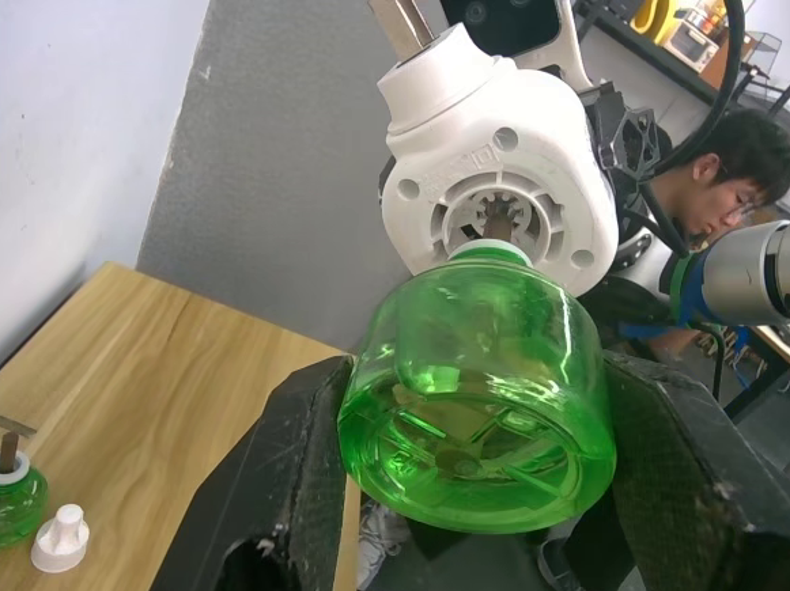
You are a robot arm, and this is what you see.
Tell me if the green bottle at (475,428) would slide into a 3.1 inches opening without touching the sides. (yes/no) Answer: yes
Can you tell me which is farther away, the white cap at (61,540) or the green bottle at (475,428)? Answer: the white cap
